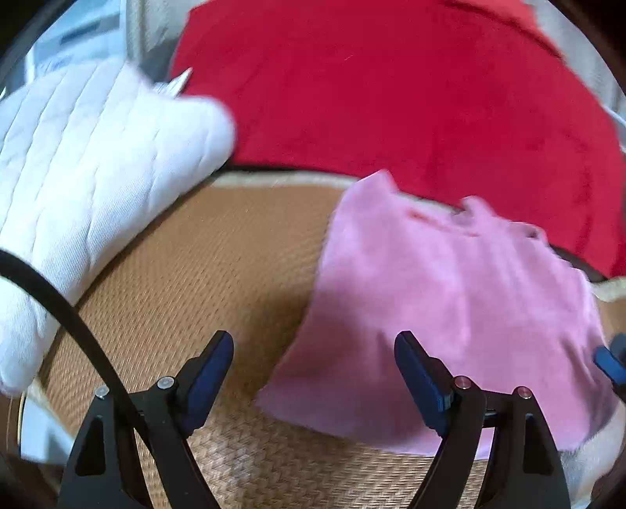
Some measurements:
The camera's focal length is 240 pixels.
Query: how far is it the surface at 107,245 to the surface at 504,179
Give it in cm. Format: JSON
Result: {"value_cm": 66.6}
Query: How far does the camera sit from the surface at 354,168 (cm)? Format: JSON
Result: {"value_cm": 41.1}
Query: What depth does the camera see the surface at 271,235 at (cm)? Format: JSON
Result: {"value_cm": 31.6}
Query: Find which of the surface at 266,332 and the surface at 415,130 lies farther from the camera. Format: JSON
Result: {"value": "surface at 415,130"}
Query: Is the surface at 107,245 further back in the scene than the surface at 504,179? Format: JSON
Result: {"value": false}
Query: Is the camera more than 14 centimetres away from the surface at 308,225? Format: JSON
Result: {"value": true}
